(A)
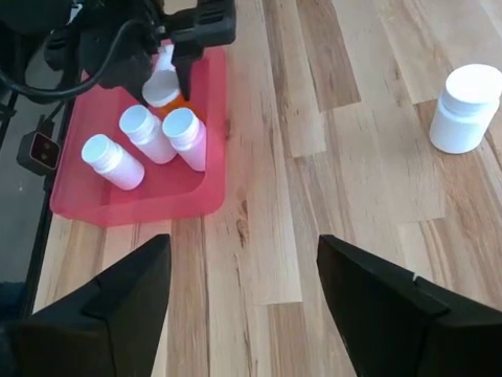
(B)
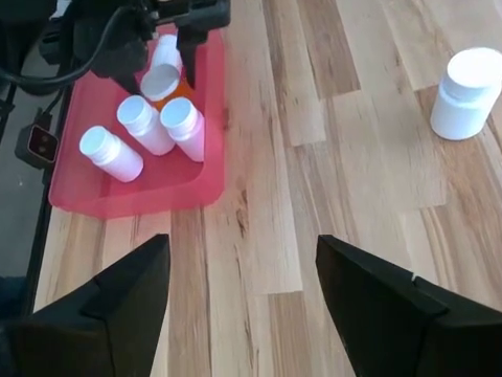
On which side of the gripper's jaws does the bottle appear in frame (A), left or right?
right

